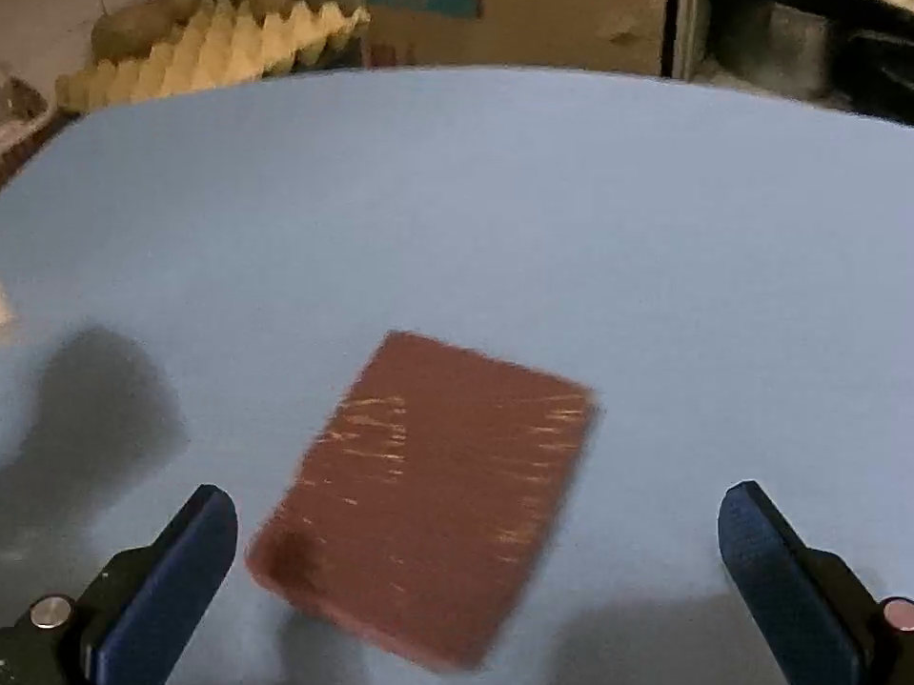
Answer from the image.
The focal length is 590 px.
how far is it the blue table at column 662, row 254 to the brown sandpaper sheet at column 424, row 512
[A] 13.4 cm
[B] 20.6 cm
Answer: A
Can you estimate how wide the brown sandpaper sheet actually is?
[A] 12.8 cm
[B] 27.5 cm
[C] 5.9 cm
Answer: C
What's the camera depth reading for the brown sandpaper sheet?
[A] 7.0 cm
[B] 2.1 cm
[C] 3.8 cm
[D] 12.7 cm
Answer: D
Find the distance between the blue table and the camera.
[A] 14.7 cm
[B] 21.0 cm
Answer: B
